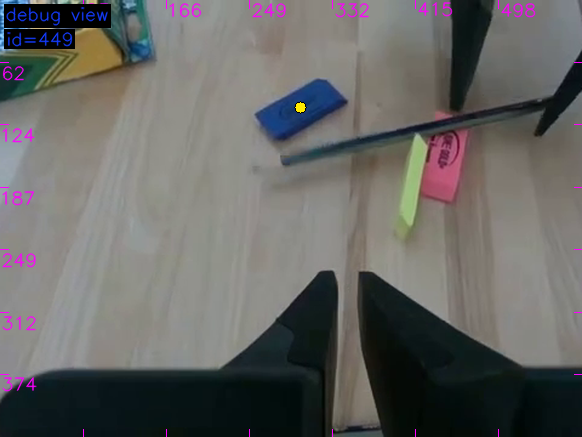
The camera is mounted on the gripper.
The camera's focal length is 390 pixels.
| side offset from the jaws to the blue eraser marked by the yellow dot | 17 mm left |
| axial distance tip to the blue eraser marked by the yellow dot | 125 mm |
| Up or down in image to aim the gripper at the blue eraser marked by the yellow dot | up |
